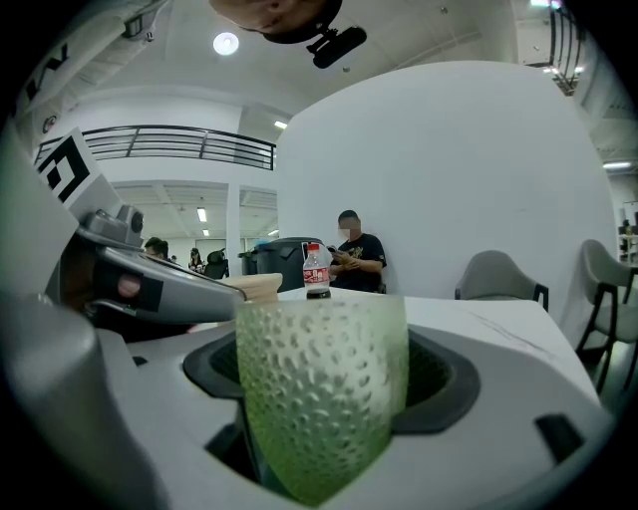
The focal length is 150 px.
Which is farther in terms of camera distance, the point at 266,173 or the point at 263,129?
the point at 263,129

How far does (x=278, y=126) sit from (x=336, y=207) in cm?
384.7

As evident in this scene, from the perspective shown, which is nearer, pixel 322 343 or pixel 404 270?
pixel 322 343

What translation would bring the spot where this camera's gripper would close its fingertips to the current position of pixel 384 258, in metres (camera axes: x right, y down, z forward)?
(0.488, -0.009, 1.016)

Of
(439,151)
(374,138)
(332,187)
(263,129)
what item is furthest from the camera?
(263,129)

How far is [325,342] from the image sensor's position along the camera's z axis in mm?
65

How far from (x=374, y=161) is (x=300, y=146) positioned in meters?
1.400

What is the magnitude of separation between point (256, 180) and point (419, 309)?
10.587 ft

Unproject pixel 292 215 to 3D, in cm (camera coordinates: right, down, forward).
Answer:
(-46.0, -57.5, 226.5)

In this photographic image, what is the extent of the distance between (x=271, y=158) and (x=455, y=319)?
371.2cm

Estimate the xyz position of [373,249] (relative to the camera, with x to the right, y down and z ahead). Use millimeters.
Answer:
(401, -26, 1153)

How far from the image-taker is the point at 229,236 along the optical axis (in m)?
2.383

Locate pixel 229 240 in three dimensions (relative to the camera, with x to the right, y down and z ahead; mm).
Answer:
(-1609, -214, 2378)

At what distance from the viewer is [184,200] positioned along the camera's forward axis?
2422 mm

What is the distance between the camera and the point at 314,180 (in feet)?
5.976

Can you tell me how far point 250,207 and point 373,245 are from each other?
10.715 ft

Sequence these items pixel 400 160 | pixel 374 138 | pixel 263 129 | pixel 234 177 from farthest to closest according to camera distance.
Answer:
pixel 263 129, pixel 234 177, pixel 374 138, pixel 400 160

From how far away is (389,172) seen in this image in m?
1.099

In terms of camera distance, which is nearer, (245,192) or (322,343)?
(322,343)

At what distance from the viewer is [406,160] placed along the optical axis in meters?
0.977

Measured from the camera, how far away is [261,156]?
2914mm

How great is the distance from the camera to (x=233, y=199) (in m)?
2.423

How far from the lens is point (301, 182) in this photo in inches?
80.19

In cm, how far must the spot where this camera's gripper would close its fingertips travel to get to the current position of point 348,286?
109.7

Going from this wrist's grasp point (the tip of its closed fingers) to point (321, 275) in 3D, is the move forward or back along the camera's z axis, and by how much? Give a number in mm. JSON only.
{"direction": "forward", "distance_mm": 240}

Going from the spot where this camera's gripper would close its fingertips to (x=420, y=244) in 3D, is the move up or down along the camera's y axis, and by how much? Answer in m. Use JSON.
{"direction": "up", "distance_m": 0.113}

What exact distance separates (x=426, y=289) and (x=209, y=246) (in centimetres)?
620.7
